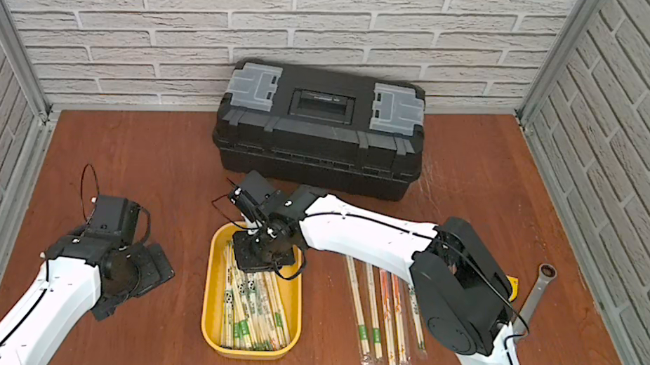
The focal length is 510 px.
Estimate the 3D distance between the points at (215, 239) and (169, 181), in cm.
21.8
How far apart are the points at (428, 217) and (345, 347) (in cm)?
33.1
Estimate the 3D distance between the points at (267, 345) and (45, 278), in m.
0.434
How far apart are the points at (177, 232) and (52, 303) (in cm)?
49.4
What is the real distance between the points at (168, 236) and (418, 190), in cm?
53.4
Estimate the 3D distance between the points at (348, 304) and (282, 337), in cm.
14.3
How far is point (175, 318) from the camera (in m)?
0.910
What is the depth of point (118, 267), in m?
0.647
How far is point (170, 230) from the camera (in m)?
1.029
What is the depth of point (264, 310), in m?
0.899
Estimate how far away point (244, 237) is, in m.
0.855
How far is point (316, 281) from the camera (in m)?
0.956
